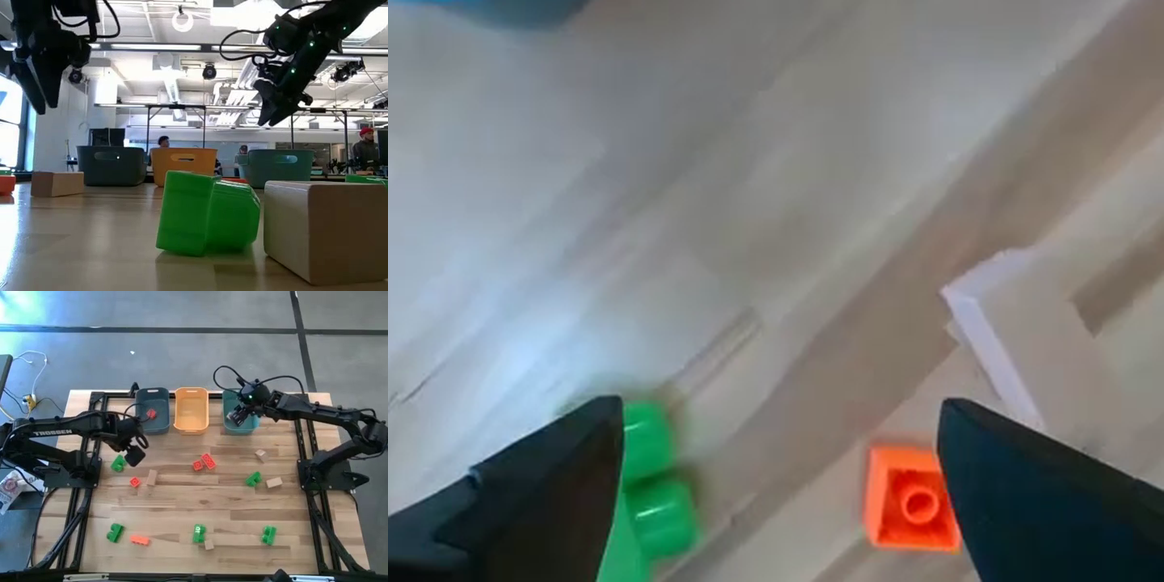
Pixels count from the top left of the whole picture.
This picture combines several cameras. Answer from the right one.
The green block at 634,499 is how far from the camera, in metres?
0.221

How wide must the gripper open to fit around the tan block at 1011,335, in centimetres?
3.9

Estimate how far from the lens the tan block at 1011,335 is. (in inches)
8.9

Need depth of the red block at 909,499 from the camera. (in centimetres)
23.2

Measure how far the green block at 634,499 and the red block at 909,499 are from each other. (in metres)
0.101

